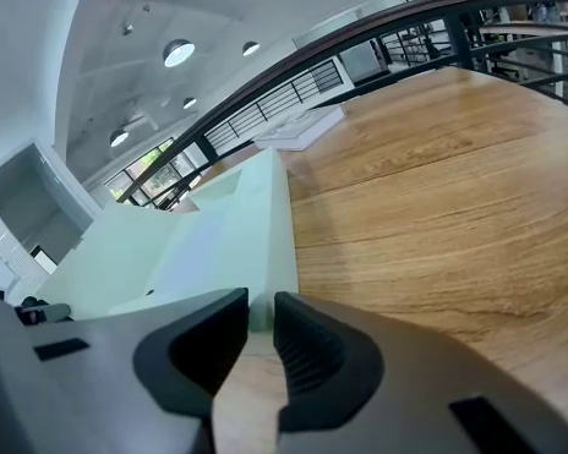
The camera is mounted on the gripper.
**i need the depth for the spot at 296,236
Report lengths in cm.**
I'd say 21.5 centimetres.

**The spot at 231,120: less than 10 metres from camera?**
yep

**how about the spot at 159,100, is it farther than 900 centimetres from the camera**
nope

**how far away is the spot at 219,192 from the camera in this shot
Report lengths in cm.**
About 33.2 centimetres from the camera.

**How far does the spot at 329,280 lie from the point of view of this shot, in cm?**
15.9 centimetres.

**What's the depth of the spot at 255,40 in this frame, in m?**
4.141 metres, roughly.

